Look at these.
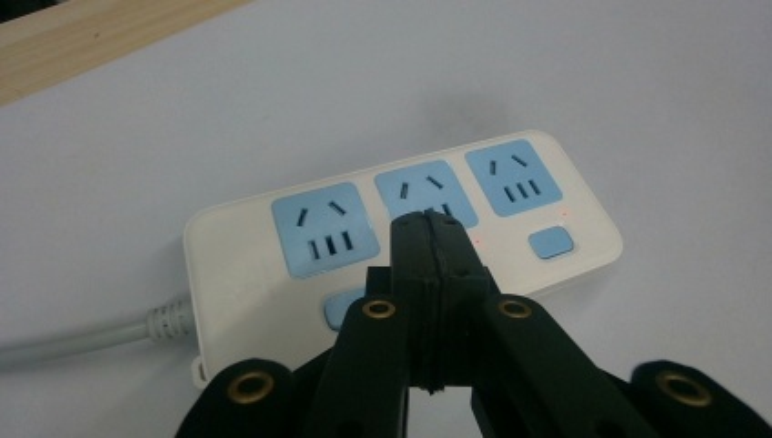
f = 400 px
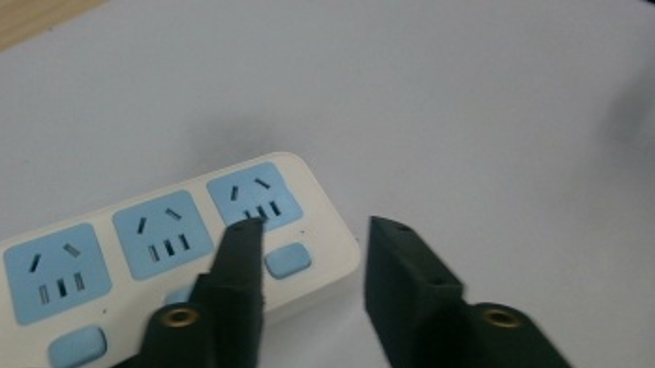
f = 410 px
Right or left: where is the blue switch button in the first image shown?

Right.

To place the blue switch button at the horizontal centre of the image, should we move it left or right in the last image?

Right.

